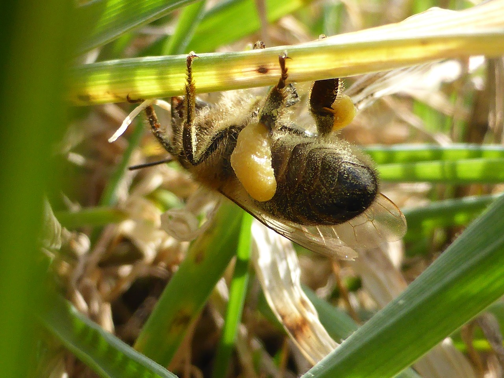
| the honey bee longest dimension | 0.5 inches |
